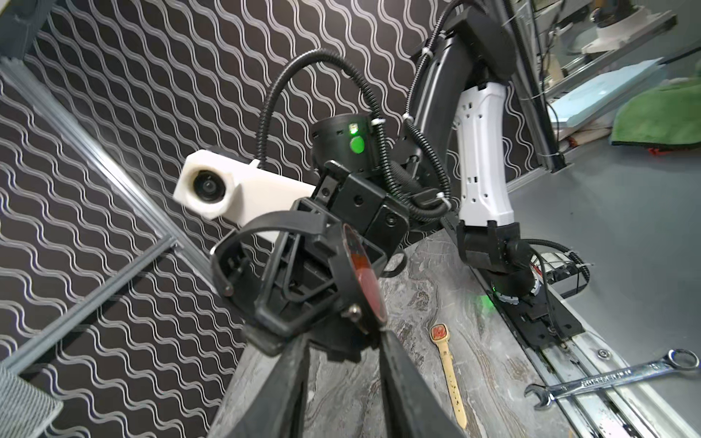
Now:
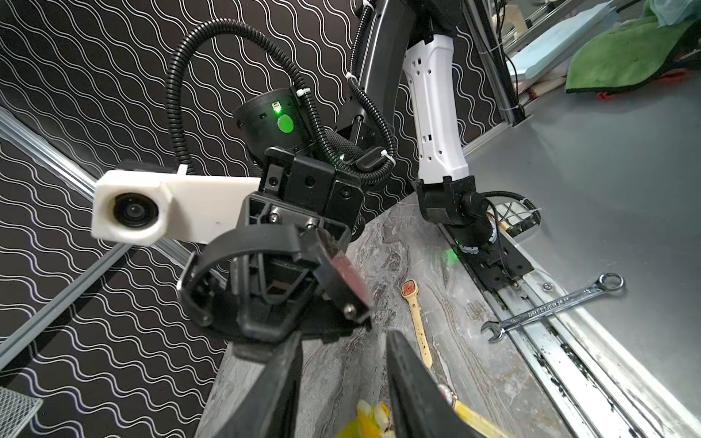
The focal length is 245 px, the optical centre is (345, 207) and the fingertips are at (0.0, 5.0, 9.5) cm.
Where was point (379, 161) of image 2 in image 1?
[434, 202]
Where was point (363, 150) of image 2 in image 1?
[420, 187]
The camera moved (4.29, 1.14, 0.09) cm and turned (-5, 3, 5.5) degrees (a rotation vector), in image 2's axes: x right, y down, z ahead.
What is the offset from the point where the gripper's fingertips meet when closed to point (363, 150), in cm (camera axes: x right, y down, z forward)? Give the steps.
Same point in image 1: (420, 187)
Lens distortion: small
Without the rotation = (420, 187) rotated by (5, -3, -5.5) degrees = (404, 159)
Disparity in x = 404 - 363 = 41 px
Pixels from centre = 404 - 345 = 59 px
Depth = (focal length × move right - pixels from centre × move ahead) / disparity = (245 × 4.29 - 59 × 0.09) / 41 = (1051.05 - 5.31) / 41 = 1045.74 / 41 = 25.5 cm
Right of the camera ≈ 1.8 cm
Down from the camera ≈ -5.5 cm
Offset = (right, down, depth) - fingertips = (1.8, -5.5, 25.5) - (0.0, 5.0, 9.5) = (1.8, -10.5, 16.0) cm
Between the fingers? no
